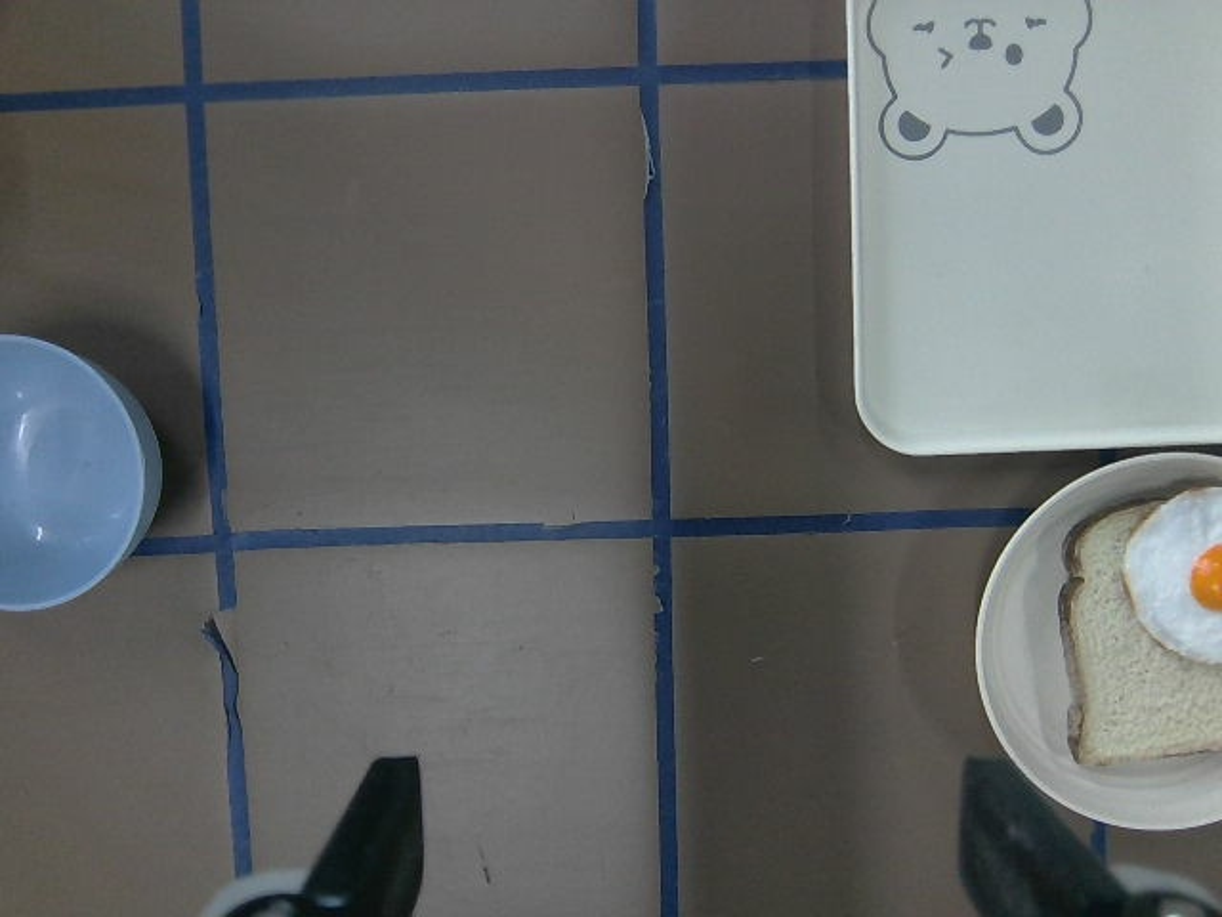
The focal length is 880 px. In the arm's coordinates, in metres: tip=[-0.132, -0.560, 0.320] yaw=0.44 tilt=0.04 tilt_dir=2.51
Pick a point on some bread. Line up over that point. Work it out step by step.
Bread: pixel (1148, 702)
Spot straight below the gripper: (651, 525)
Gap right in the image ≈ 0.261 m
Gap up in the image ≈ -0.093 m
Image right, in the arm's axes = (cos(yaw), sin(yaw)) = (cos(0.44), sin(0.44)) = (0.905, 0.426)
Image up, in the arm's axes = (-sin(yaw), cos(yaw)) = (-0.426, 0.905)
Move = gap right × image right + gap up × image up = 0.261 × (0.905, 0.426) + (-0.093) × (-0.426, 0.905) = (0.276, 0.027) m
Target = tip + move = (-0.132, -0.560) + (0.276, 0.027) = (0.144, -0.533) m
Length of the move = √(0.276² + 0.027²) = 0.277 m
Already lined up (within 0.02 m)? 0.277 ≥ 0.02, so no
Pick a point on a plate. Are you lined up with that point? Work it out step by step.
Plate: pixel (1169, 793)
Spot straight below the gripper: (651, 525)
Gap right in the image ≈ 0.277 m
Gap up in the image ≈ -0.146 m
Image right, in the arm's axes = (cos(yaw), sin(yaw)) = (cos(0.44), sin(0.44)) = (0.905, 0.426)
Image up, in the arm's axes = (-sin(yaw), cos(yaw)) = (-0.426, 0.905)
Move = gap right × image right + gap up × image up = 0.277 × (0.905, 0.426) + (-0.146) × (-0.426, 0.905) = (0.313, -0.014) m
Target = tip + move = (-0.132, -0.560) + (0.313, -0.014) = (0.181, -0.574) m
Length of the move = √(0.313² + (-0.014)²) = 0.313 m
Lined up (within 0.02 m)? 0.313 ≥ 0.02, so no
